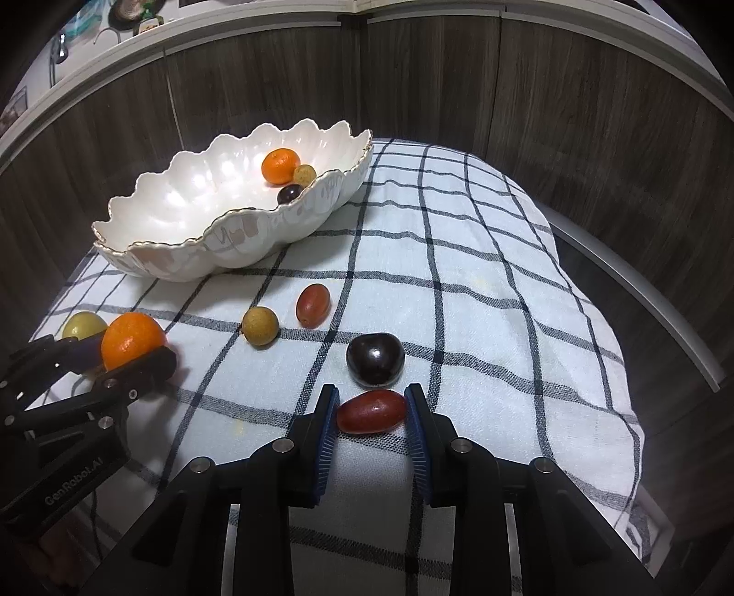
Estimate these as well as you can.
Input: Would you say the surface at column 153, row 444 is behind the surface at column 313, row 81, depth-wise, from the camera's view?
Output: no
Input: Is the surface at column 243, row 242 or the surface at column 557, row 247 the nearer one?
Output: the surface at column 243, row 242
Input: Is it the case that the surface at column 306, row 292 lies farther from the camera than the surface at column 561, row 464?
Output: yes
